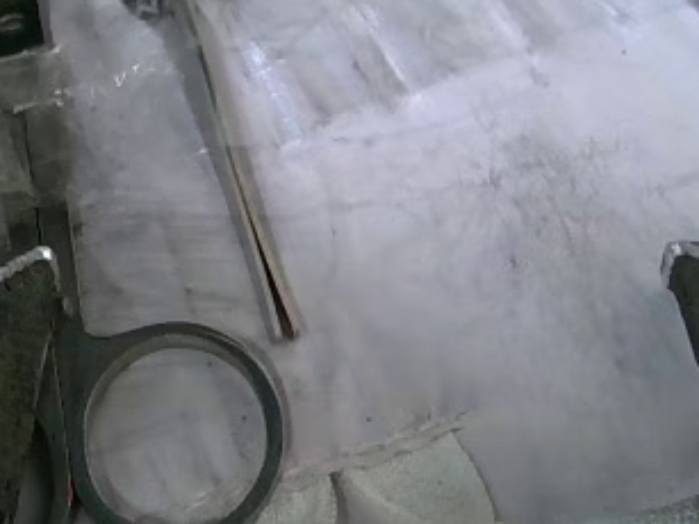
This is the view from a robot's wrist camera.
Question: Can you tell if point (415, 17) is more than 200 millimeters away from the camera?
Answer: no

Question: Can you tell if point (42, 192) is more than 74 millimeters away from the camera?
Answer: yes

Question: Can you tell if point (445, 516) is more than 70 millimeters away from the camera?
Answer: yes

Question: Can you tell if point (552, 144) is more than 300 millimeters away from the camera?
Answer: no

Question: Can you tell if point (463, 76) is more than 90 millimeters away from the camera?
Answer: yes

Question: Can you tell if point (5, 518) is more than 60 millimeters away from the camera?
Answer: yes

